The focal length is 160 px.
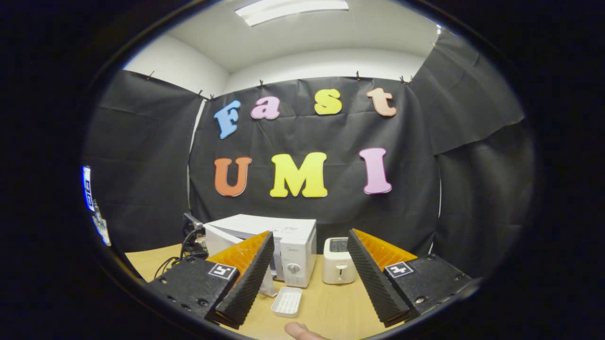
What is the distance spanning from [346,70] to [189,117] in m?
1.563

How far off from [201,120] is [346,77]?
130.9cm

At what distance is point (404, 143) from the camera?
79.9 centimetres

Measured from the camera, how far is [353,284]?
16.10 inches

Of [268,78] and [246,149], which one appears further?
[268,78]

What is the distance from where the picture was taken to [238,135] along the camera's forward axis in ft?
3.333

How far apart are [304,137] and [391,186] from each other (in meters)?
0.647

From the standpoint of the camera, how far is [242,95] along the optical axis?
1064 mm

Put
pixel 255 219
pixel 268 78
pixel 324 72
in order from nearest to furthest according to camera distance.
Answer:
pixel 255 219 → pixel 324 72 → pixel 268 78

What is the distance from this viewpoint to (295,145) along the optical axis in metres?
0.967

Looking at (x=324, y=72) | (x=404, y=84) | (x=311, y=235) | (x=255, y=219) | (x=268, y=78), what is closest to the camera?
(x=311, y=235)

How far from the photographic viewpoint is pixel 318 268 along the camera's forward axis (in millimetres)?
559

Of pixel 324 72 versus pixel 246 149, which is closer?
pixel 246 149

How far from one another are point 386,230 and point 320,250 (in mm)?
424

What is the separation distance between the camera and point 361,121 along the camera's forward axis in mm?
883

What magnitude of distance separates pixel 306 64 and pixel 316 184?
1.558m

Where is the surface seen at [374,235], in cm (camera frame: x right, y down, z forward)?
(42.8, 42.5, 77.8)

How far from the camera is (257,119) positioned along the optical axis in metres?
1.026

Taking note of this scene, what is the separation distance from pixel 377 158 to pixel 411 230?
56.8 cm

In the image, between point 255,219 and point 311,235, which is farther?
point 255,219

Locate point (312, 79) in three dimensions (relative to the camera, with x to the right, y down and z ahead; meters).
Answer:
(0.071, -0.871, 1.012)

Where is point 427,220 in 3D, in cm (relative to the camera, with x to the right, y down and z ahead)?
(79.0, 34.3, 68.7)

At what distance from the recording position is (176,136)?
3.070ft
